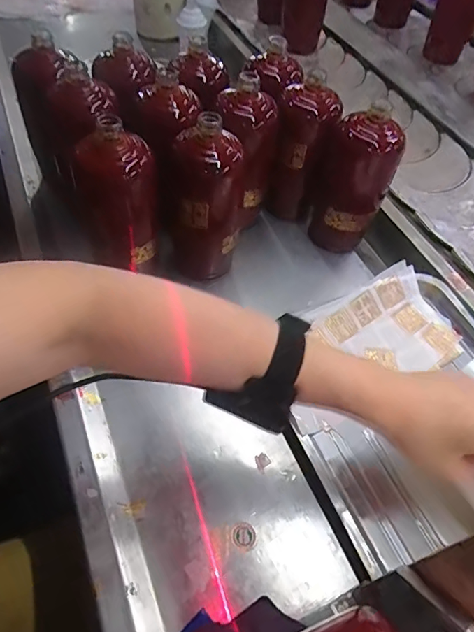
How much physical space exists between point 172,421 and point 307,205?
14.65 inches

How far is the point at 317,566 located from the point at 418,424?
0.167 m

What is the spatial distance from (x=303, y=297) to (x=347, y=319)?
0.092m

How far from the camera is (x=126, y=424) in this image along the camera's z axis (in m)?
0.450

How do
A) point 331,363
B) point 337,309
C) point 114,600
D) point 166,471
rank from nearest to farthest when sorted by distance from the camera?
point 331,363, point 114,600, point 166,471, point 337,309

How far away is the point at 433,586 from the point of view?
0.286 m

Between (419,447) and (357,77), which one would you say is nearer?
(419,447)

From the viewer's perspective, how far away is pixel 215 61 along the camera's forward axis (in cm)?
59.3

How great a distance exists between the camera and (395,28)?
110.2 centimetres

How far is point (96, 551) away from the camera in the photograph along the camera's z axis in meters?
0.377

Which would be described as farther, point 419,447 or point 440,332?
point 440,332

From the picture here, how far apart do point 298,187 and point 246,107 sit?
0.151 m

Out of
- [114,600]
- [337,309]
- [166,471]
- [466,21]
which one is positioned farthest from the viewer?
[466,21]

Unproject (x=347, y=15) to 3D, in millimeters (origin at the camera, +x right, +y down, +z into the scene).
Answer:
(242, -661, 1013)

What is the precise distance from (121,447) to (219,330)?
0.208 metres

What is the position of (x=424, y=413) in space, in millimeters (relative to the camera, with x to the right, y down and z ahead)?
(130, 68, 321)

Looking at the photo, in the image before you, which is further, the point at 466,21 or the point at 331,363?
the point at 466,21

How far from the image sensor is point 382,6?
1064mm

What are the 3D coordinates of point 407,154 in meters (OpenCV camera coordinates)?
(0.277, -0.263, 0.752)

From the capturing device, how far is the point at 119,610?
35.0 centimetres

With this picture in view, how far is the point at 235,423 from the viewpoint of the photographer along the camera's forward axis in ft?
1.490

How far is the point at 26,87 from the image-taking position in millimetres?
575

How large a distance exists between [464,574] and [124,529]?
26.1 centimetres
